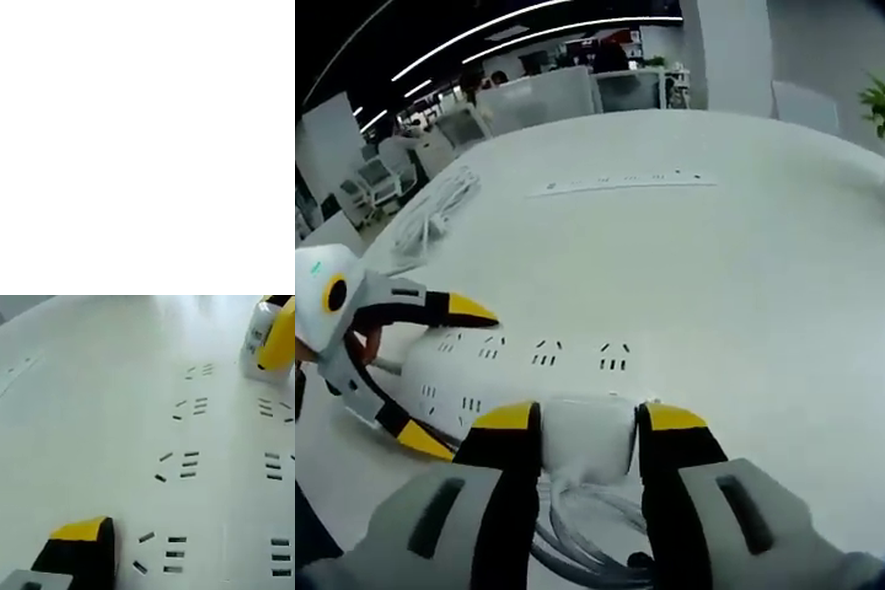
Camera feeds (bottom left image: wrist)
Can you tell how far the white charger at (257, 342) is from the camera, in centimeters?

about 13.1 centimeters

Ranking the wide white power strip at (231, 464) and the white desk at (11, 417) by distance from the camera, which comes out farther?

the white desk

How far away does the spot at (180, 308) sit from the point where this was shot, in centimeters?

about 42.2 centimeters

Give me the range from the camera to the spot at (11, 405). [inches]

about 10.4 inches

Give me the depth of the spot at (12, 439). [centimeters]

about 21.7 centimeters

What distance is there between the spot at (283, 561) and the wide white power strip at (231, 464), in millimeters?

about 49 millimeters

